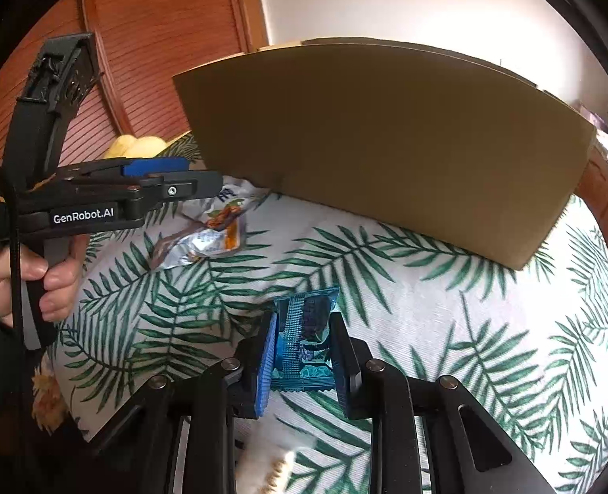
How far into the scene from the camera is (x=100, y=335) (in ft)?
0.433

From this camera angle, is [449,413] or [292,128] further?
[292,128]

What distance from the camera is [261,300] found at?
0.468ft

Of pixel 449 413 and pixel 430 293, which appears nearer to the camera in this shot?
pixel 449 413

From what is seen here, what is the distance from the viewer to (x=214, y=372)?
6.9 cm

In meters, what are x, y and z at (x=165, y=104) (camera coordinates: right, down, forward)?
(-0.504, -0.527, 0.680)

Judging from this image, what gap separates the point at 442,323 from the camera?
4.64 inches

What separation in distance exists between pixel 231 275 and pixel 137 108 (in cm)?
83.1

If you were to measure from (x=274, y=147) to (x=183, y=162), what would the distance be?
0.286ft

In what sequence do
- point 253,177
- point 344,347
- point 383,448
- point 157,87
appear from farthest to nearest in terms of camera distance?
point 157,87, point 253,177, point 344,347, point 383,448

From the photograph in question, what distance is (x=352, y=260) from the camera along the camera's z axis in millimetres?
155

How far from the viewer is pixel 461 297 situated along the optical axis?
0.126 metres

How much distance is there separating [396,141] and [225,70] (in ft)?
0.397

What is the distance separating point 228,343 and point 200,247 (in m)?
0.069

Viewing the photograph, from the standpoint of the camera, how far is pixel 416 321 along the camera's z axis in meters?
0.121

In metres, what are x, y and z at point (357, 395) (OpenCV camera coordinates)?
(0.017, 0.046, 0.065)

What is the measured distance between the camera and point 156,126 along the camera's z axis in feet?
2.243

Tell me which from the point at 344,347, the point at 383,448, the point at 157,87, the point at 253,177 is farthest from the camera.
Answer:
the point at 157,87

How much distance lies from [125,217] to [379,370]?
12.3 cm

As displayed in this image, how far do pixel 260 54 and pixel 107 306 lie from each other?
8.48 inches

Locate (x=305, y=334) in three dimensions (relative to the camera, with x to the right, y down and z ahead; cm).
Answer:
(0.1, 3.9, 10.4)

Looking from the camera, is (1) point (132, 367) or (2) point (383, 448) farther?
(1) point (132, 367)

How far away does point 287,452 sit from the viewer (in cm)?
8.3
